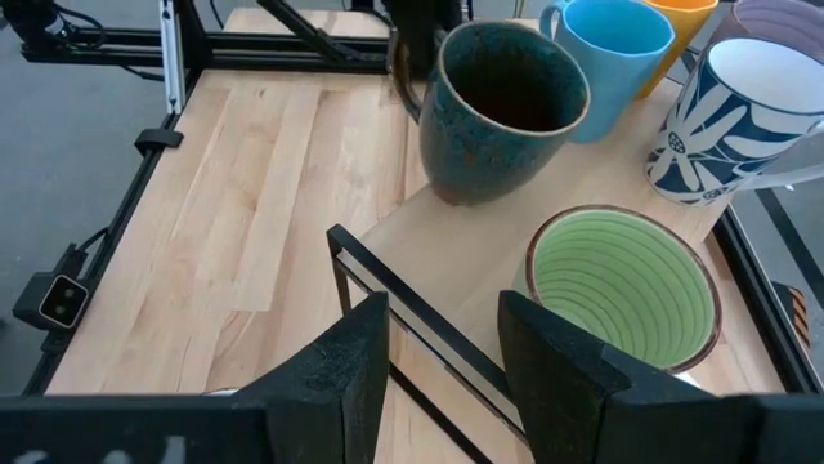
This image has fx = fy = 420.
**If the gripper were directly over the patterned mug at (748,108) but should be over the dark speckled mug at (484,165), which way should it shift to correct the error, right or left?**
left

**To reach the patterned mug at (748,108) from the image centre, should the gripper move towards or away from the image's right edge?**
towards

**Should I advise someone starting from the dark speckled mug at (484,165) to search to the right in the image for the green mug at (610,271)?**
yes

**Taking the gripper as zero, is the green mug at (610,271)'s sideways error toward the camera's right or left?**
right

